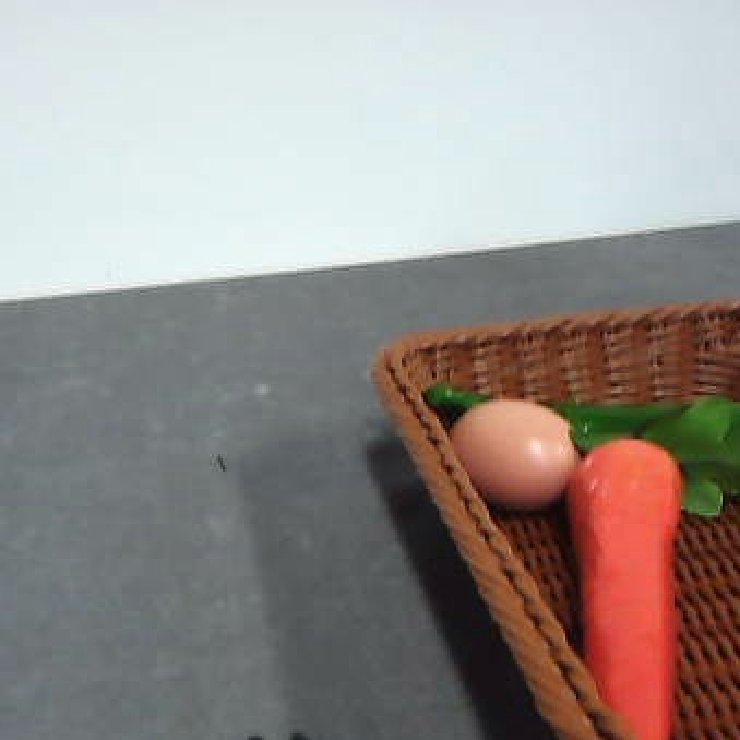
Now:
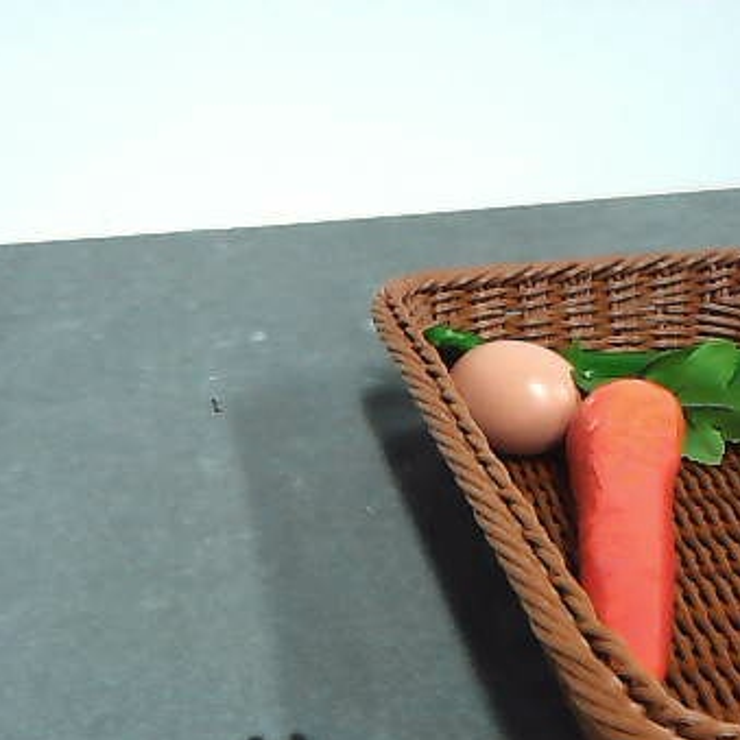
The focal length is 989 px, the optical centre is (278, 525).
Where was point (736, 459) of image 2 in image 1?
[735, 510]
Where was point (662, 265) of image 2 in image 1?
[655, 318]
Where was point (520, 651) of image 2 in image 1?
[527, 712]
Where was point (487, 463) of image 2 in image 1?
[489, 534]
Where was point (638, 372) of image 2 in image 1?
[635, 429]
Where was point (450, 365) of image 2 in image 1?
[450, 427]
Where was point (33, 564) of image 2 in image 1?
[49, 633]
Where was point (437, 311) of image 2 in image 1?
[436, 369]
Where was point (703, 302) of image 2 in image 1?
[698, 352]
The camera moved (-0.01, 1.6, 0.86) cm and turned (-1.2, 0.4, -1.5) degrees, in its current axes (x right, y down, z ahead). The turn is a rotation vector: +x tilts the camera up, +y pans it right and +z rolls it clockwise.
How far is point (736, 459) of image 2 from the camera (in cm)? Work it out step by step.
Match in image 1: (735, 510)
Lens distortion: small
Without the rotation = (735, 510) rotated by (1.2, -0.4, 1.5) degrees = (727, 501)
Disparity in y = 501 - 459 = 42 px
Pixels from centre = 501 - 525 = -24 px
Depth = (focal length × move down - pixels from centre × move ahead) / disparity = (989 × 1.6 - (-24) × 0.86) / 42 = (1582.4 - (-20.64)) / 42 = 1603.04 / 42 = 38.2 cm
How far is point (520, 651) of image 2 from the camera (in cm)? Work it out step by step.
Match in image 1: (527, 712)
Lens distortion: small
Without the rotation = (527, 712) rotated by (1.2, -0.4, 1.5) degrees = (514, 697)
Disparity in y = 697 - 651 = 46 px
Pixels from centre = 697 - 525 = 172 px
Depth = (focal length × move down - pixels from centre × move ahead) / disparity = (989 × 1.6 - 172 × 0.86) / 46 = (1582.4 - 147.92) / 46 = 1434.48 / 46 = 31.2 cm
